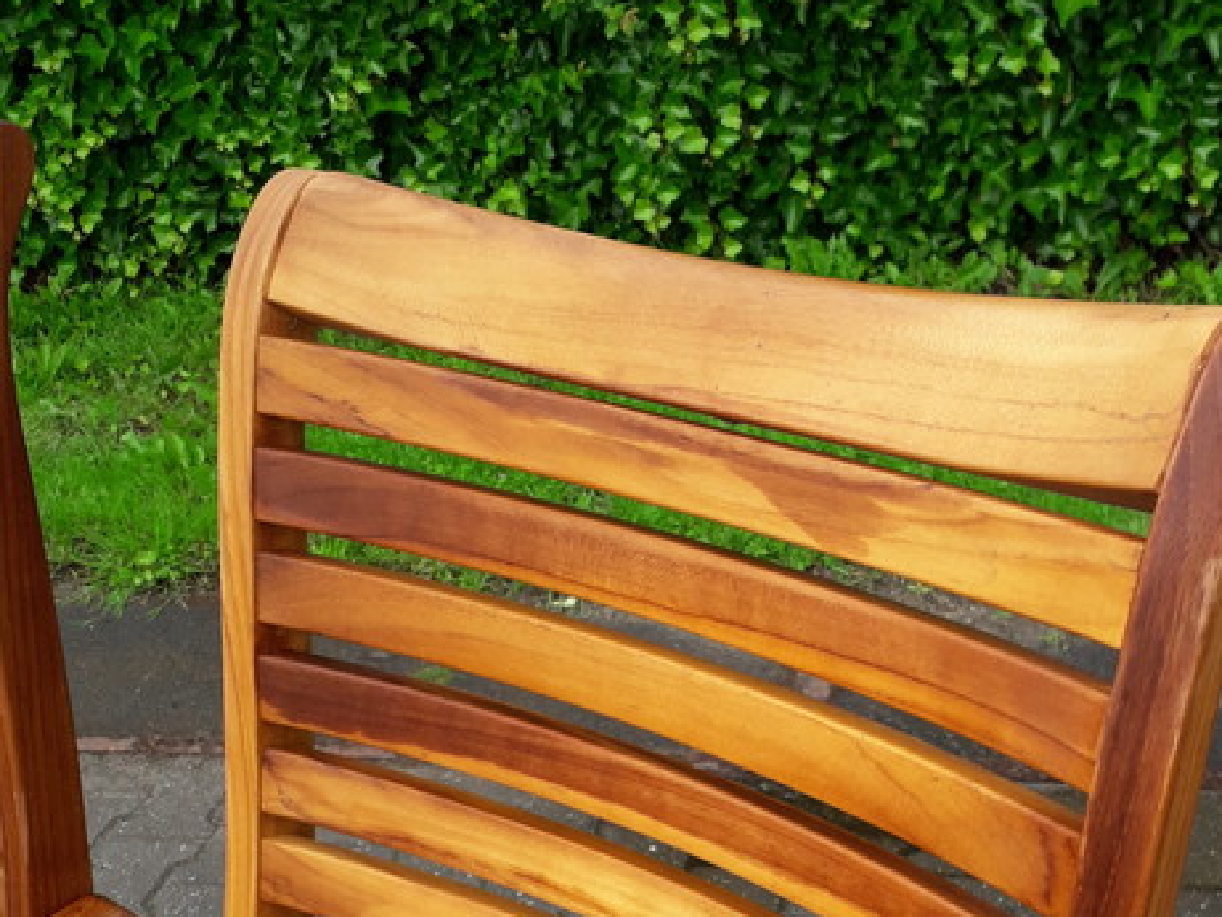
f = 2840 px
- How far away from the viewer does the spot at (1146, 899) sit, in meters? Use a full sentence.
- Measured from the camera, the spot at (1146, 899) is 1.128 m away.
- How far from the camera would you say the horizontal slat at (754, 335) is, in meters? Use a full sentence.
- The camera sees the horizontal slat at (754, 335) at a depth of 1.204 m.
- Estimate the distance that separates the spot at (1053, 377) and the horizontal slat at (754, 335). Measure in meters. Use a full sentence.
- A straight line from the spot at (1053, 377) to the horizontal slat at (754, 335) would be 0.146 m long.
